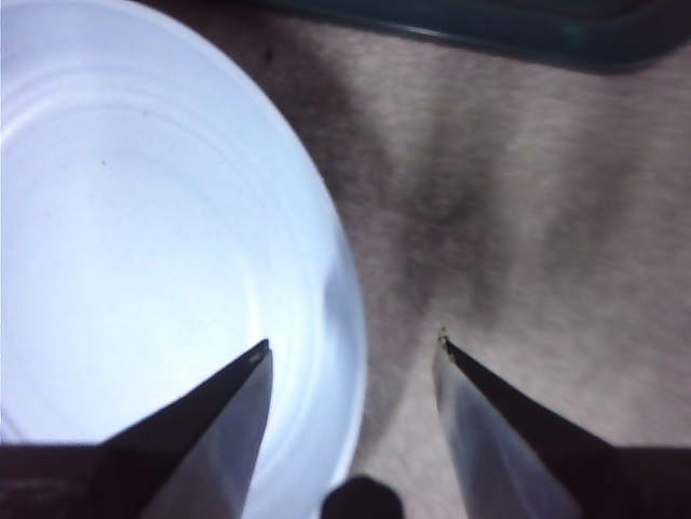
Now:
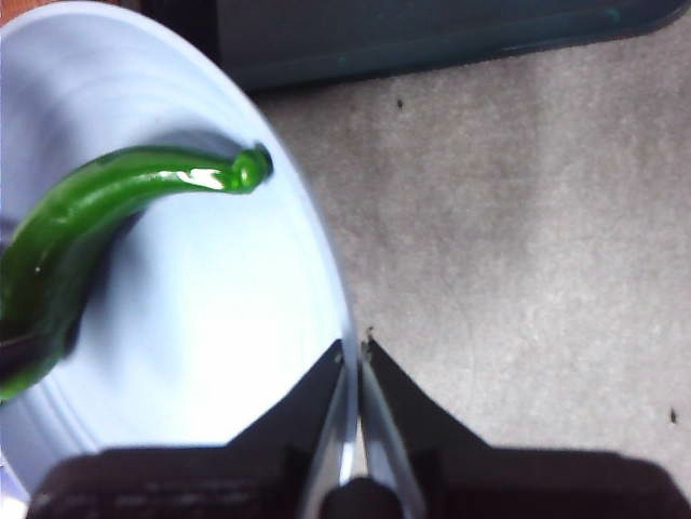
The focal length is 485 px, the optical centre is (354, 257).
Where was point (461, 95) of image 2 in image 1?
[355, 74]
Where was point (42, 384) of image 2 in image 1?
out of view
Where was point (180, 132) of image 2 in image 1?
out of view
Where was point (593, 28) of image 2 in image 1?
[549, 41]
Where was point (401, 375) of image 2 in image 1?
on the gripper
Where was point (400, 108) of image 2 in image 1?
[267, 62]
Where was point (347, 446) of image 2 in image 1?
moved
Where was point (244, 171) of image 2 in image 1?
out of view
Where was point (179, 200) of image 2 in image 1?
out of view
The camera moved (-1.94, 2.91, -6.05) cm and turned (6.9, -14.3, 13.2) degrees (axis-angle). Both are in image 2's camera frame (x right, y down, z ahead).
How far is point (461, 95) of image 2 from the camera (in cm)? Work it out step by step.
In image 1: (355, 74)
Lens distortion: small
With the camera's turn undone = (355, 74) rotated by (-6.9, 14.3, -13.2) degrees = (440, 125)
Shift in y = 125 − 95 = 30 px
Pixels from centre = 125 − 257 = -132 px
Depth = (focal length × move down − pixels from centre × move ahead) / shift = (485 × 2.91 − (-132) × (-6.05)) / 30 = (1411.35 − 798.6) / 30 = 612.75 / 30 = 20.4 cm
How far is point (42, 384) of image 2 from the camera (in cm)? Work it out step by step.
In image 1: out of view, so can't triangulate
Estimated depth ≈ 20.0 cm
